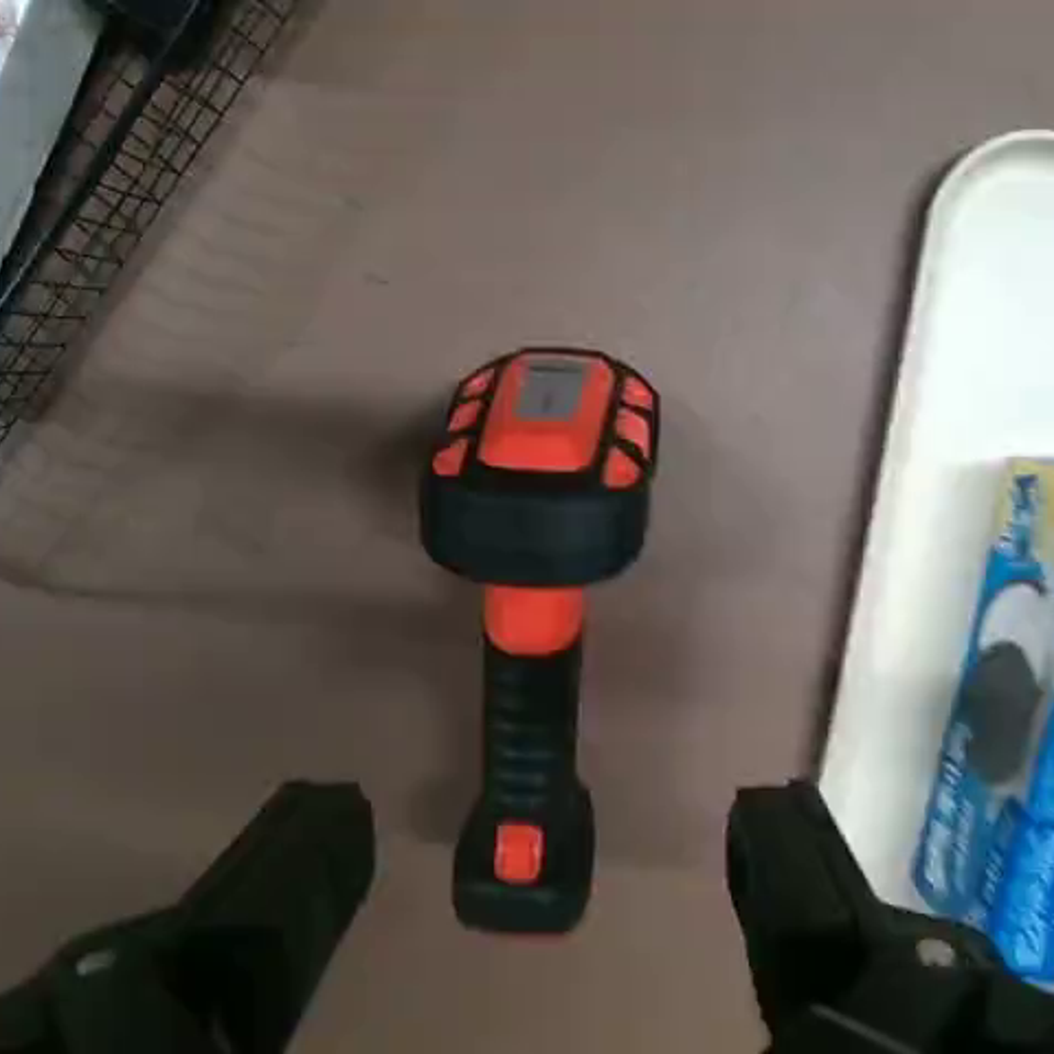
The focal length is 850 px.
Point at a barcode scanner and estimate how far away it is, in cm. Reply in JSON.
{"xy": [534, 503], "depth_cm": 23.6}
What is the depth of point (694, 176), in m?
0.304
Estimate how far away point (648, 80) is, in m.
0.300
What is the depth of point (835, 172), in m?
0.302
